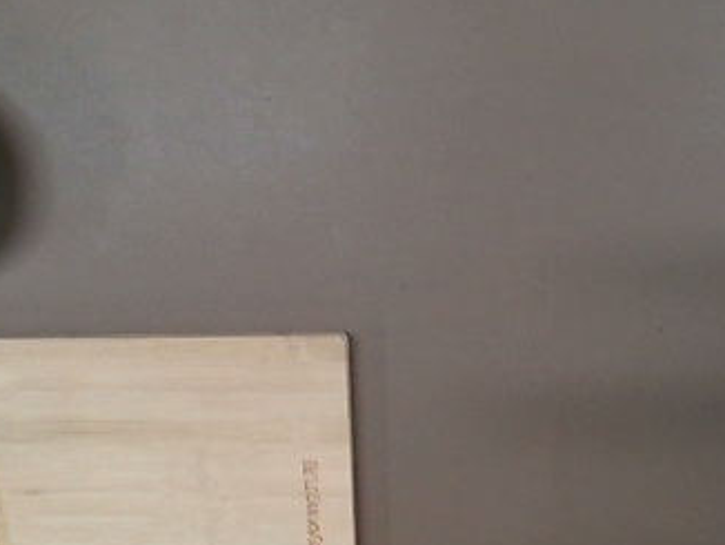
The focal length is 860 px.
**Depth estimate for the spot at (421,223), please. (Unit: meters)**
I'd estimate 0.554 m.

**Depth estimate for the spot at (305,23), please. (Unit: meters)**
I'd estimate 0.547 m.

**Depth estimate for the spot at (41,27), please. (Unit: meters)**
I'd estimate 0.565 m.

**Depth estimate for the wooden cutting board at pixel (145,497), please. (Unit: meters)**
I'd estimate 0.581 m.

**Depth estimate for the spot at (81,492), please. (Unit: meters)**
I'd estimate 0.585 m.

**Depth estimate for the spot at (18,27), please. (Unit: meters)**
I'd estimate 0.567 m.

